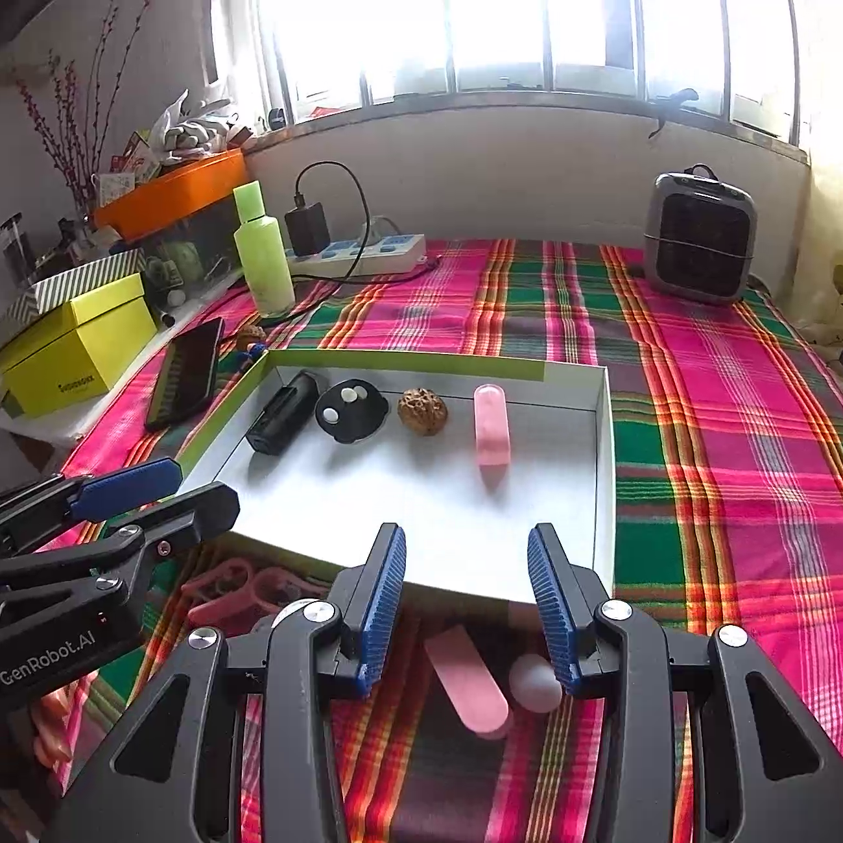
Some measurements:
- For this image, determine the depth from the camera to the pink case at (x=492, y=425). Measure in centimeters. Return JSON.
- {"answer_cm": 21.3}
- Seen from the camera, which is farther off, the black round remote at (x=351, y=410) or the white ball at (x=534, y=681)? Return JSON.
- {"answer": "black round remote"}
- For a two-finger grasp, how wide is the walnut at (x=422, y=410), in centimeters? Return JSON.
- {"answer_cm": 3.1}
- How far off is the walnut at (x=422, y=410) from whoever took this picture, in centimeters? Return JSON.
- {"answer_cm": 22.9}
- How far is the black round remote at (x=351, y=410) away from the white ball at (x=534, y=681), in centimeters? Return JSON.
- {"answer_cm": 18.2}
